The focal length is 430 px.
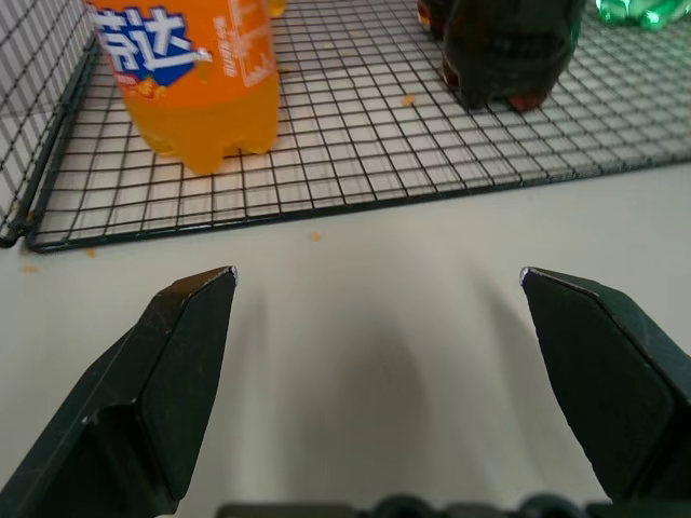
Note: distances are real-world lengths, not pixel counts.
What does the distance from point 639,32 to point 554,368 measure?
0.319 m

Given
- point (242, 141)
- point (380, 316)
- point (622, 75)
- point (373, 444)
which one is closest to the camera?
point (373, 444)

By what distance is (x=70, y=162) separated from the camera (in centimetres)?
19.2

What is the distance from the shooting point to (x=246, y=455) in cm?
11.4

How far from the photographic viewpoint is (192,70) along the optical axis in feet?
0.481

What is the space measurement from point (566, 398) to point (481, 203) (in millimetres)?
109

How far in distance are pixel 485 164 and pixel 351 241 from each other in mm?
78

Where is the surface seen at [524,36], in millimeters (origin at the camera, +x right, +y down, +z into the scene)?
(78, -98, 183)

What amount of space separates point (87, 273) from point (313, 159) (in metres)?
0.104

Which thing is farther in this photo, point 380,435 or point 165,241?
point 165,241

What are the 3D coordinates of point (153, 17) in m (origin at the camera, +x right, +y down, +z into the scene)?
(-0.060, -0.076, 0.132)

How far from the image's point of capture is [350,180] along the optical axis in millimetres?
187

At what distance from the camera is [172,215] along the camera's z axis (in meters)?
0.170

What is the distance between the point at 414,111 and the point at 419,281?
0.365 ft

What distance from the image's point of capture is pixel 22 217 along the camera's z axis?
0.535 ft

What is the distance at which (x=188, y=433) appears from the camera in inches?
2.88

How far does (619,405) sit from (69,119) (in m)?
0.250

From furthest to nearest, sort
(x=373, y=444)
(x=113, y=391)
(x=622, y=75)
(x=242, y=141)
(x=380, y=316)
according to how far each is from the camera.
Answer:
1. (x=622, y=75)
2. (x=242, y=141)
3. (x=380, y=316)
4. (x=373, y=444)
5. (x=113, y=391)

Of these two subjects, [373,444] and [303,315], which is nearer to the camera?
[373,444]

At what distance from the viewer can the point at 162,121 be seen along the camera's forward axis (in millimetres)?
162

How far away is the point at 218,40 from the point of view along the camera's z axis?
0.472ft

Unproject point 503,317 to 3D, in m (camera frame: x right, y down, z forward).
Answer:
(0.054, 0.020, 0.143)

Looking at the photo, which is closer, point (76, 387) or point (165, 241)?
point (76, 387)
